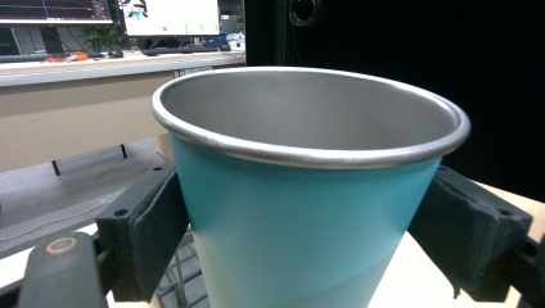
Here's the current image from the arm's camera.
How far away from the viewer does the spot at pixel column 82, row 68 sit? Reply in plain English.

The estimated depth of the spot at pixel column 82, row 68 from the camera is 1.271 meters.

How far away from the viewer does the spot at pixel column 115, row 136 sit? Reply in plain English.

The estimated depth of the spot at pixel column 115, row 136 from the camera is 1.491 meters.

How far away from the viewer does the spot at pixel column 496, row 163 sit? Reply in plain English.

The estimated depth of the spot at pixel column 496, row 163 from the camera is 0.829 meters.

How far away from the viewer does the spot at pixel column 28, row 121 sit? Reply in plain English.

The estimated depth of the spot at pixel column 28, row 121 from the camera is 1.240 meters.

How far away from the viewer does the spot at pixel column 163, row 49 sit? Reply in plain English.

The estimated depth of the spot at pixel column 163, row 49 from the camera is 1.735 meters.

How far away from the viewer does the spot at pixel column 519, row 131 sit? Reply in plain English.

The estimated depth of the spot at pixel column 519, row 131 from the camera is 0.770 meters.

